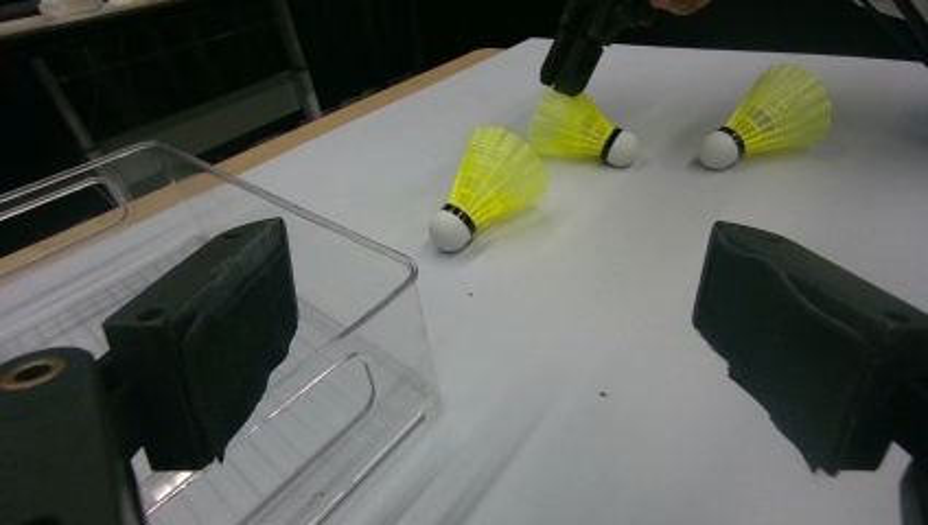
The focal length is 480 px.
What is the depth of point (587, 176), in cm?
37.2
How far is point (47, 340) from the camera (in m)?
0.280
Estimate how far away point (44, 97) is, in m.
1.284
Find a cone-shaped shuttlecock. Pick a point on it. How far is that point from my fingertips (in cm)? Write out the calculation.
Where the fingertips would meet: at (506, 271), depth ≈ 11.2 cm
Cone-shaped shuttlecock: at (572, 132), depth ≈ 37.5 cm
Forward = object depth − fingertip depth = 37.5 − 11.2 = 26.3 cm
Right of the fingertips ≈ 7.6 cm
Down from the fingertips ≈ -10.5 cm
Straight-line distance = √(forward² + right² + down²) = √(26.3² + 7.6² + (-10.5)²) = 29.3 cm
